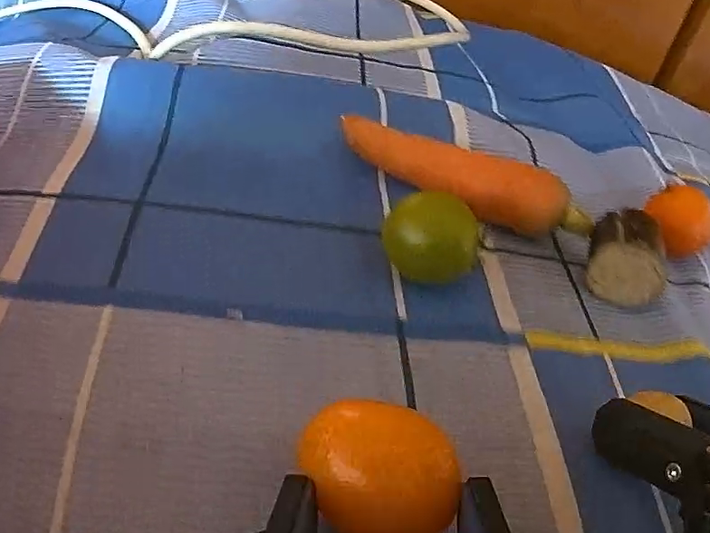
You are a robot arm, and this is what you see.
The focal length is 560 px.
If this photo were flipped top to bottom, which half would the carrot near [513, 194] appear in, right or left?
right

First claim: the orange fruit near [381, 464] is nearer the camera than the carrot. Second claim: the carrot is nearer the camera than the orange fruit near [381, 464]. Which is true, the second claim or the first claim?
the first claim

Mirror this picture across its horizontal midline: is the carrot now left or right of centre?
right

